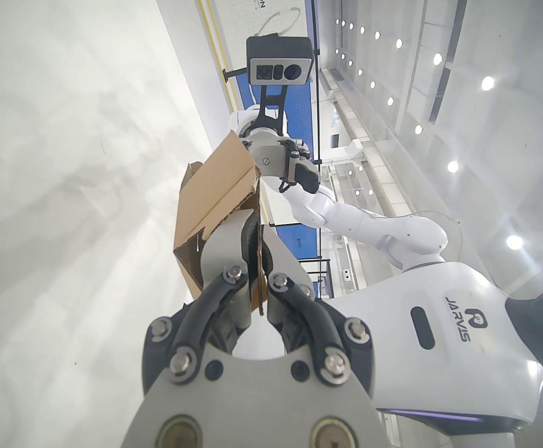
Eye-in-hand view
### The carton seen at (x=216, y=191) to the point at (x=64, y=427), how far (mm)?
Approximately 289 mm.

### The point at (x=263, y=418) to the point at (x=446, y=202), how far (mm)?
Approximately 5089 mm.

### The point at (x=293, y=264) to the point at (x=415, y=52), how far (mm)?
Approximately 5828 mm.

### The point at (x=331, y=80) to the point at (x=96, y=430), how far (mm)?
Approximately 7941 mm.

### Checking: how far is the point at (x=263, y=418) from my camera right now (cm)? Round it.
Approximately 5 cm.

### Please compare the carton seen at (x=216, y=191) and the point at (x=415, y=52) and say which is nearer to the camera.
The carton seen at (x=216, y=191).

